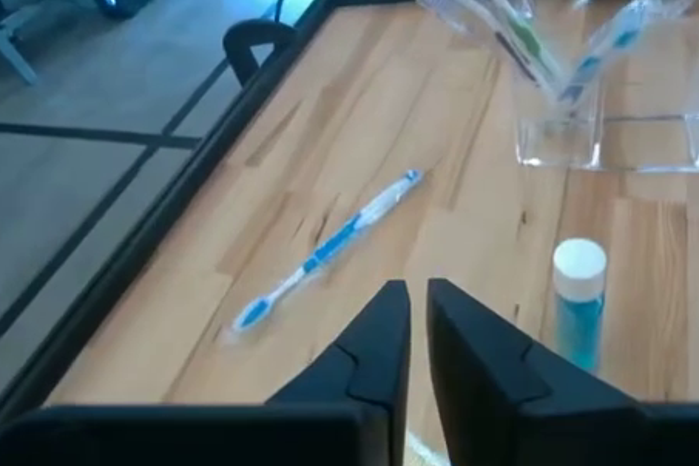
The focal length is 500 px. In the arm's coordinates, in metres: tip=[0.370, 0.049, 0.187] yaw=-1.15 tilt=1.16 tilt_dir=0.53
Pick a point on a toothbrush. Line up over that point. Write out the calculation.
Toothbrush: pixel (388, 199)
Going straight down, the gripper lands: below the image
Gap right in the image: about -0.046 m
Gap up in the image: about 0.218 m
Image right, in the arm's axes = (cos(yaw), sin(yaw)) = (cos(-1.15), sin(-1.15)) = (0.408, -0.913)
Image up, in the arm's axes = (-sin(yaw), cos(yaw)) = (0.913, 0.408)
Move = gap right * image right + gap up * image up = -0.046 * (0.408, -0.913) + 0.218 * (0.913, 0.408) = (0.180, 0.131) m
Goal = tip + move = (0.370, 0.049) + (0.180, 0.131) = (0.550, 0.180) m
Length of the move = sqrt(0.180^2 + 0.131^2) = 0.223 m
Lined up already (within 0.02 m)? 0.223 >= 0.02, so no
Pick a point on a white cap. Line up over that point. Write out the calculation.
White cap: pixel (579, 253)
Going straight down, the gripper lands: below the image
Gap right in the image: about 0.060 m
Gap up in the image: about 0.082 m
Image right, in the arm's axes = (cos(yaw), sin(yaw)) = (cos(-1.15), sin(-1.15)) = (0.408, -0.913)
Image up, in the arm's axes = (-sin(yaw), cos(yaw)) = (0.913, 0.408)
Move = gap right * image right + gap up * image up = 0.060 * (0.408, -0.913) + 0.082 * (0.913, 0.408) = (0.099, -0.021) m
Goal = tip + move = (0.370, 0.049) + (0.099, -0.021) = (0.469, 0.028) m
Length of the move = sqrt(0.099^2 + (-0.021)^2) = 0.101 m
Lined up already (within 0.02 m)? 0.101 >= 0.02, so no
